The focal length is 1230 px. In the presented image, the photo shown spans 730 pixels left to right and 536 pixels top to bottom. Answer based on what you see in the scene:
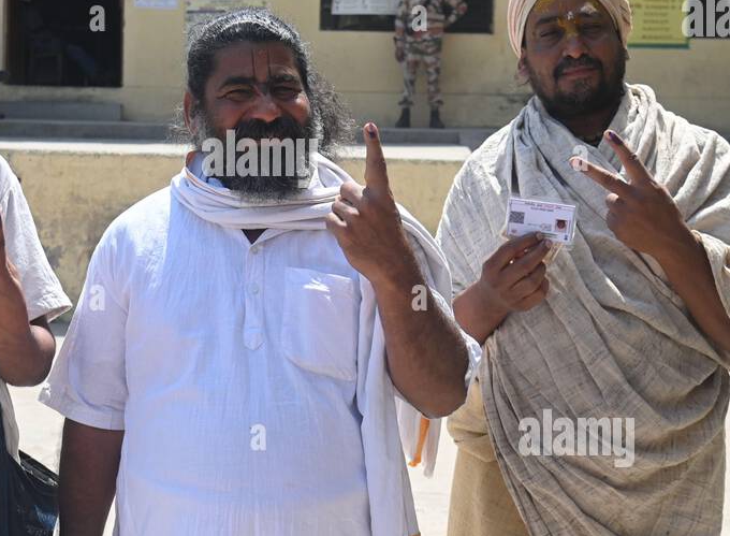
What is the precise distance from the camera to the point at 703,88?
1370 centimetres

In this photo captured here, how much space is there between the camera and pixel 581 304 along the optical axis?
272 cm

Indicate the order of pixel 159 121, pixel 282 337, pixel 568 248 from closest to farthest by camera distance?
pixel 282 337
pixel 568 248
pixel 159 121

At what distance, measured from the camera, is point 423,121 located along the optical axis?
13.6 m

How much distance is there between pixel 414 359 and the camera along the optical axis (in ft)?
6.86

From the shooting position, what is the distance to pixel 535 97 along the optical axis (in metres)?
2.94

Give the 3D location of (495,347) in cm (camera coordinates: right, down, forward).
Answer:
(29, 18, 279)

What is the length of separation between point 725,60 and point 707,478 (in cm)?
1165

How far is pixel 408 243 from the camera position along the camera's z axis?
2.05 m

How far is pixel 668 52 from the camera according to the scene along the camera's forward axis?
1365 centimetres

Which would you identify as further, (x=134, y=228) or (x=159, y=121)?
(x=159, y=121)

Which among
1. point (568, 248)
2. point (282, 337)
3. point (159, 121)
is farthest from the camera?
point (159, 121)

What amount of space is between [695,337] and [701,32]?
11.6 metres

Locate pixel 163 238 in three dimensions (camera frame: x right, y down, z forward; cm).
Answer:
(-36, -5, 219)

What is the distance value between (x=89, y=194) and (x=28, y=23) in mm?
7169

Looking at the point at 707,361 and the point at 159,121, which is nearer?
the point at 707,361

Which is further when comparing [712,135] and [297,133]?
[712,135]

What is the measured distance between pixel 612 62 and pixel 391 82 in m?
11.1

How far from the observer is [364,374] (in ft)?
7.00

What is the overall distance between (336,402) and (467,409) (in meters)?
0.80

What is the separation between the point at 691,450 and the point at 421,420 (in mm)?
710

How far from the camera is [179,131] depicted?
2.40 metres

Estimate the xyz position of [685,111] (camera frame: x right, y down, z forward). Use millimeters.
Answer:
(3506, -1730, 13753)
